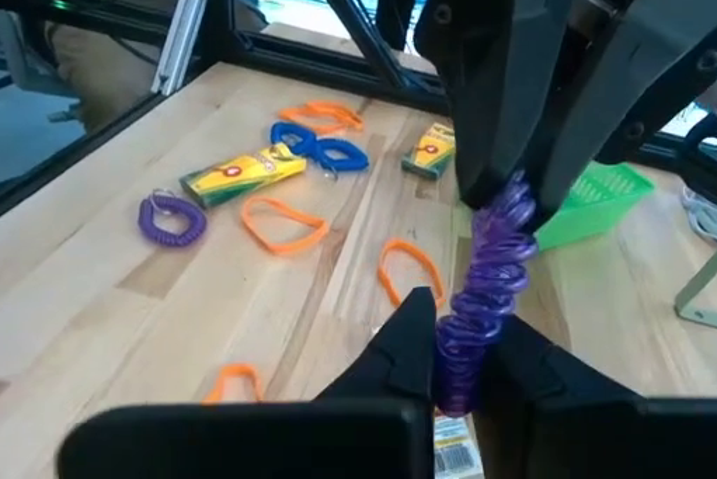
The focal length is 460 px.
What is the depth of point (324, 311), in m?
0.299
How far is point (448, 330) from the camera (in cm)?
7.9
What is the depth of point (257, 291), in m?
0.301
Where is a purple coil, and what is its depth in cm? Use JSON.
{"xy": [467, 330], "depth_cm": 7.7}
